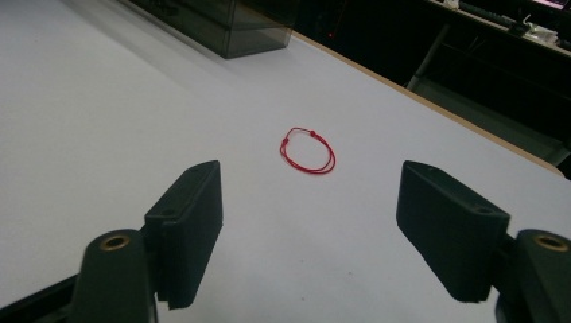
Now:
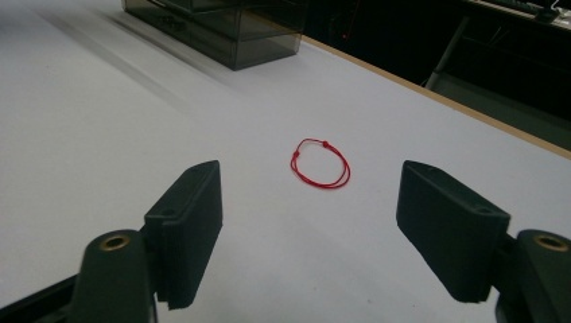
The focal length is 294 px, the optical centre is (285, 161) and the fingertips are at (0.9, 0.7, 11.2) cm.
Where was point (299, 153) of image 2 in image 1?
[288, 140]
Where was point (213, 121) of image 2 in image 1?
[206, 106]
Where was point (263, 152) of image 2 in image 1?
[254, 138]
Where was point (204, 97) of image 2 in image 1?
[196, 82]
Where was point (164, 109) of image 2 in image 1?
[158, 91]
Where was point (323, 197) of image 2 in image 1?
[311, 182]
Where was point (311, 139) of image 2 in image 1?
[300, 128]
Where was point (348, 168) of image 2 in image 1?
[333, 156]
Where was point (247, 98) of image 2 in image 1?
[238, 87]
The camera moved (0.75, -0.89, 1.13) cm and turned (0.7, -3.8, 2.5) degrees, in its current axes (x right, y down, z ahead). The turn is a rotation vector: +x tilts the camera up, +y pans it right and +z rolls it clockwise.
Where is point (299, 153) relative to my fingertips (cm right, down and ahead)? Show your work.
Match in image 1: (288, 140)
Lens distortion: small
With the camera's turn undone = (288, 140) rotated by (-0.7, 3.8, -2.5) degrees = (307, 143)
Disparity in y = 143 - 153 = -10 px
Pixels from centre = 143 - 161 = -18 px
Depth = (focal length * move down - pixels from centre * move ahead) / disparity = (294 * (-0.89) - (-18) * 1.13) / (-10) = (-261.66 - (-20.34)) / (-10) = -241.32 / (-10) = 24.1 cm
Right of the camera = (x - centre x) * depth / focal length = (299 - 285) * 24.1 / 294 = 1.1 cm
Down from the camera = (y - centre y) * depth / focal length = (153 - 161) * 24.1 / 294 = -0.7 cm
Offset = (right, down, depth) - fingertips = (1.1, -0.7, 24.1) - (0.9, 0.7, 11.2) = (0.2, -1.4, 12.9) cm
Between the fingers? no
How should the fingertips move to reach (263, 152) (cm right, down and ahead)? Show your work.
Match in image 1: (254, 138)
Lens distortion: small
With the camera's turn undone = (254, 138) rotated by (-0.7, 3.8, -2.5) degrees = (273, 143)
Disparity in x = 273 - 263 = 10 px
Pixels from centre = 273 - 285 = -12 px
Depth = (focal length * move right - pixels from centre * move ahead) / disparity = (294 * 0.75 - (-12) * 1.13) / 10 = (220.5 - (-13.56)) / 10 = 234.06 / 10 = 23.4 cm
Right of the camera = (x - centre x) * depth / focal length = (263 - 285) * 23.4 / 294 = -1.8 cm
Down from the camera = (y - centre y) * depth / focal length = (152 - 161) * 23.4 / 294 = -0.7 cm
Offset = (right, down, depth) - fingertips = (-1.8, -0.7, 23.4) - (0.9, 0.7, 11.2) = (-2.7, -1.4, 12.2) cm
Between the fingers? no
